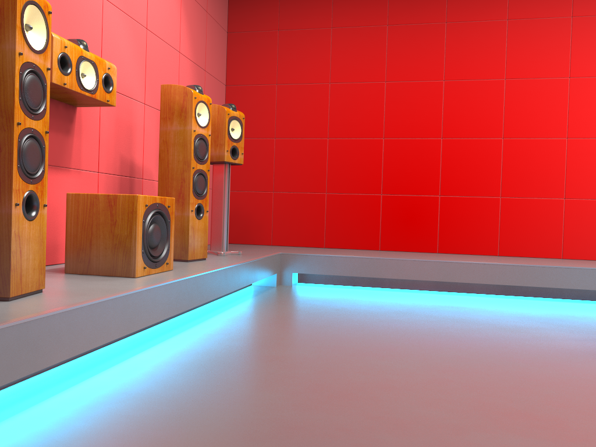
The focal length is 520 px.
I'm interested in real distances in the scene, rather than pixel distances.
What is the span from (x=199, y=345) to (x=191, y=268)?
26.2 inches

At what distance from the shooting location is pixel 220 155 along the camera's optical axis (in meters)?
3.52

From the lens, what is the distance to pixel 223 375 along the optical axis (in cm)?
173

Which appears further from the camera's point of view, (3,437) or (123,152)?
(123,152)

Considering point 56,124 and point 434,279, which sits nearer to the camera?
point 56,124

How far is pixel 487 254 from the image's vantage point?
441 centimetres

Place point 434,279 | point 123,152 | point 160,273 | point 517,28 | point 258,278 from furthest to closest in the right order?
point 517,28 > point 434,279 > point 258,278 > point 123,152 > point 160,273

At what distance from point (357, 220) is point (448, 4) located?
6.62 ft

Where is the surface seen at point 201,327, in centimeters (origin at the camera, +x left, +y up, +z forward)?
(45, -49, 242)

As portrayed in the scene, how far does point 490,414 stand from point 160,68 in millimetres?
3117

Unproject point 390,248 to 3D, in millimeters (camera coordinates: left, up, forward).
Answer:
(-819, -225, 4582)

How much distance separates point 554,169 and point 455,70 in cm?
118

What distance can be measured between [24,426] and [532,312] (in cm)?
281

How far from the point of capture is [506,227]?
14.4ft

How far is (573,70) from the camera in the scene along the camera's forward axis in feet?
13.9

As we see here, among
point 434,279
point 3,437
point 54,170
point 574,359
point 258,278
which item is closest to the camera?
point 3,437

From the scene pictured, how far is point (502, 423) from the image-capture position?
1.39 metres

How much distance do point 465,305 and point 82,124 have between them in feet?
8.29

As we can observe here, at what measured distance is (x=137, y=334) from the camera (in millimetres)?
2258

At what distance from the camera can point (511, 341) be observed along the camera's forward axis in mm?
2357

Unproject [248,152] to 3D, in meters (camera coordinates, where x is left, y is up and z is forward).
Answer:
(0.46, 0.67, 4.85)

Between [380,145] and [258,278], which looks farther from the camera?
[380,145]

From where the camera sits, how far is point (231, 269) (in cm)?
289
